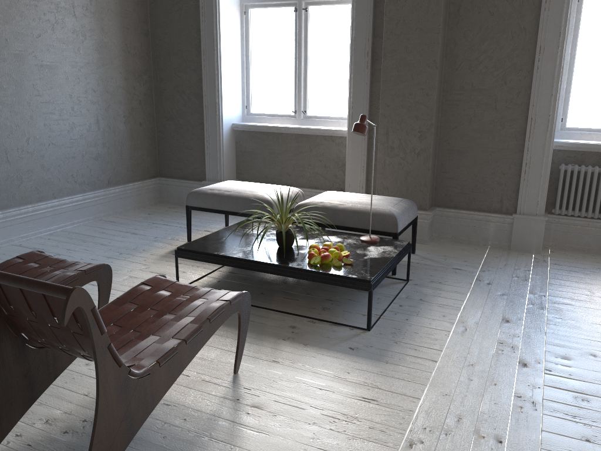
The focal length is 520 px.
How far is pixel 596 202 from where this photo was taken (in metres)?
4.20

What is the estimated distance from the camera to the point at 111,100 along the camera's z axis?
502 centimetres

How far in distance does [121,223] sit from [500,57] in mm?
3657

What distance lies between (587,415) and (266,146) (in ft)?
13.0

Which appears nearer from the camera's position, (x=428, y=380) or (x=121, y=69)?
(x=428, y=380)

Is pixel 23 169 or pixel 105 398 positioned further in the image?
pixel 23 169

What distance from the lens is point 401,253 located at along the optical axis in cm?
330

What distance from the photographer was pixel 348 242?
3453mm

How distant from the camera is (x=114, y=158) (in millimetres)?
5136

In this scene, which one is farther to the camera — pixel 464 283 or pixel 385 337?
pixel 464 283

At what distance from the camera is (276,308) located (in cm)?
312

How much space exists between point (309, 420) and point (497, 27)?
11.1 ft

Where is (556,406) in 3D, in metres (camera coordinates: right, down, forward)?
(0.99, 0.77, 2.21)

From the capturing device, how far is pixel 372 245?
11.2ft

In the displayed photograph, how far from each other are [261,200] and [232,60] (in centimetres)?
199

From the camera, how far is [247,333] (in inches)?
110

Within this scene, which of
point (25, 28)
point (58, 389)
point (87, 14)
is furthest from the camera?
point (87, 14)

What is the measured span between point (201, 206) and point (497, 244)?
250 centimetres

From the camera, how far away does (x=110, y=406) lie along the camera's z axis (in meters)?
1.68

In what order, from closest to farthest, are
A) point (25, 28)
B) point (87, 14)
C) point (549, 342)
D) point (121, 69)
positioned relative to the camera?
point (549, 342) < point (25, 28) < point (87, 14) < point (121, 69)

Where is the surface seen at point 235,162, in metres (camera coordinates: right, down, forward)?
(-0.93, -0.67, 5.57)

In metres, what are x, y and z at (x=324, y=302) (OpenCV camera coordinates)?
(0.01, 0.48, 3.22)

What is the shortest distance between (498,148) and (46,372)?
11.7ft
